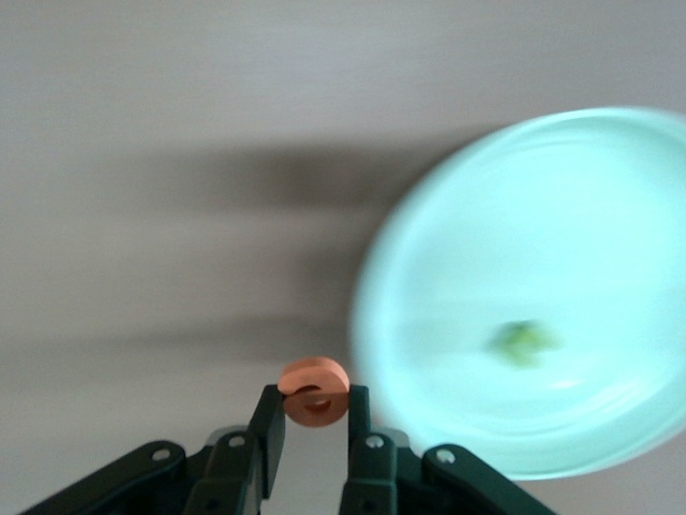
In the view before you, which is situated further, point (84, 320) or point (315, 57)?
point (84, 320)

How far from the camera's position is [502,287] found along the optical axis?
21.9 cm

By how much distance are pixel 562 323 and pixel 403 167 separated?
0.123 m

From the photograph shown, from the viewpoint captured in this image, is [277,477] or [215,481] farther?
[277,477]

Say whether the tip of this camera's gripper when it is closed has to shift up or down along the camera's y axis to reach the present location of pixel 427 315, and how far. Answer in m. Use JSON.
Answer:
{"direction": "up", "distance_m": 0.030}

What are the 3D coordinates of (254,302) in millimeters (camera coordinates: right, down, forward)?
(-48, 23, 220)

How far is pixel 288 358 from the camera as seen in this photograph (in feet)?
0.761

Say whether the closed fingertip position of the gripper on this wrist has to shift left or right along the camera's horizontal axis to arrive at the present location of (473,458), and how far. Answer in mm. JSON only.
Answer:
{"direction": "right", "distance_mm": 44}

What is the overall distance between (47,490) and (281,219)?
0.752 feet

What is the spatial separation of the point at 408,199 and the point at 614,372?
157 mm

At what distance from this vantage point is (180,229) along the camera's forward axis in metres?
0.207

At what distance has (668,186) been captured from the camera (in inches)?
7.85

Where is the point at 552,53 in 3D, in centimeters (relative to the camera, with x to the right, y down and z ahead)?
(9.4, -9.4, 18.7)

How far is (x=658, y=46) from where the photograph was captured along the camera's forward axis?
189 mm

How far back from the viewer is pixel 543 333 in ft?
0.744

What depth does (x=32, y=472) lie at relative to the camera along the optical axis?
0.821ft

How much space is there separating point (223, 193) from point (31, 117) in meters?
0.092

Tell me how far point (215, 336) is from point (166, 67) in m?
0.135

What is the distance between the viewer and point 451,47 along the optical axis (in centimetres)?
18.5

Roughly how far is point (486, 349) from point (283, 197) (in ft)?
0.449

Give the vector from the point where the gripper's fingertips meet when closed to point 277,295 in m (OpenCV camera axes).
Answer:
(-0.025, -0.041, 0.056)

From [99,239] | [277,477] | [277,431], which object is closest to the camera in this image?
[277,431]

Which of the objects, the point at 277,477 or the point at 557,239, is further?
the point at 277,477

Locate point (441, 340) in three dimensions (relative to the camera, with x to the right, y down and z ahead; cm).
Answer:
(5.2, 4.4, 22.6)

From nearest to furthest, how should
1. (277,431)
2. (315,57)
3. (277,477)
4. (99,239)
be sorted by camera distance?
(277,431), (315,57), (99,239), (277,477)

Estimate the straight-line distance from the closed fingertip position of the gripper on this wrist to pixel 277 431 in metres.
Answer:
0.024

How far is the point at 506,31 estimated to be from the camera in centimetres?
18.4
